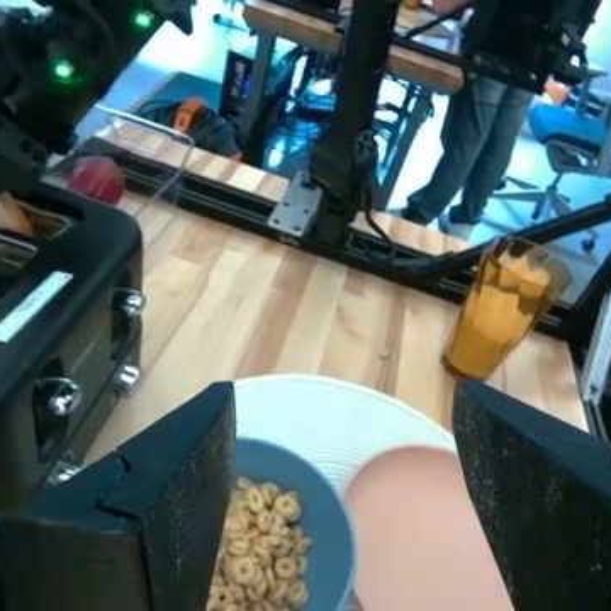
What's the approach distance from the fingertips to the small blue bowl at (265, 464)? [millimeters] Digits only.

263

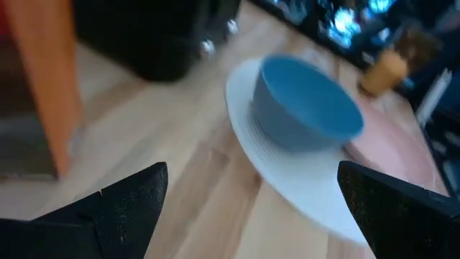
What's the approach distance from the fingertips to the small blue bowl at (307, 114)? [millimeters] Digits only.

241

